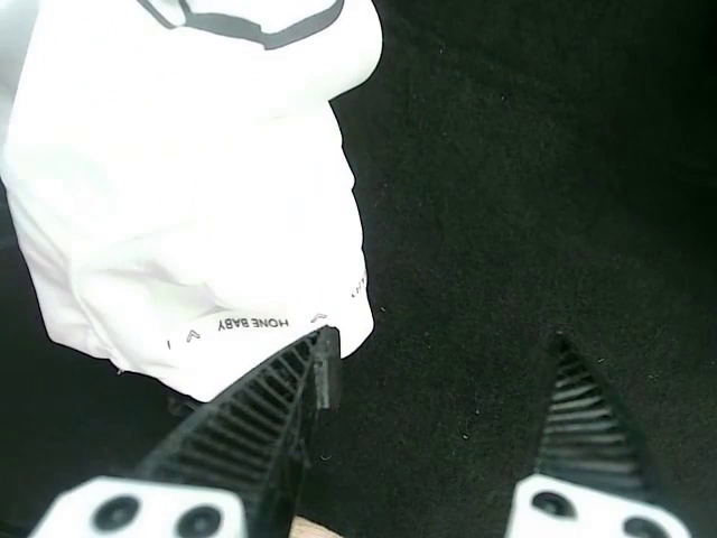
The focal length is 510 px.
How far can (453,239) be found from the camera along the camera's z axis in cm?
20.4

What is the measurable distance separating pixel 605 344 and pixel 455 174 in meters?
0.097

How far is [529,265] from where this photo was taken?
0.207 meters

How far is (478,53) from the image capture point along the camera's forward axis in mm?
191

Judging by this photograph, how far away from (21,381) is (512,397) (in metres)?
0.208

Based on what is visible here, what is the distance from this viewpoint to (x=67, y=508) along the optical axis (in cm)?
7.2

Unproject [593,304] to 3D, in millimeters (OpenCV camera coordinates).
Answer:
(99, 18, 211)

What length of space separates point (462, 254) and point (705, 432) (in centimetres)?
13.8

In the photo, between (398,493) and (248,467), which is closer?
(248,467)

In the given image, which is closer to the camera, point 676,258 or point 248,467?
point 248,467

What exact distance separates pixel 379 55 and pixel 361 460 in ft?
0.544

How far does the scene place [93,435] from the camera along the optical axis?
8.64 inches

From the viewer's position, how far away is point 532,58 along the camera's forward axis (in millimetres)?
191

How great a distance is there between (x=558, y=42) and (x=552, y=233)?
0.237ft

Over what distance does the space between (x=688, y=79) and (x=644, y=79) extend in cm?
1.7

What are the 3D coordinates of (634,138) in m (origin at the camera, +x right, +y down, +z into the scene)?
(0.109, -0.048, 0.198)

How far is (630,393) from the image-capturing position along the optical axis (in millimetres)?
221

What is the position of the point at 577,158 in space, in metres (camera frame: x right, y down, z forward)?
(0.088, -0.040, 0.199)

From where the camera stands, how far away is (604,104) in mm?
195

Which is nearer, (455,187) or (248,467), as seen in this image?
(248,467)

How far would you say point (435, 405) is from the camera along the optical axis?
220 millimetres
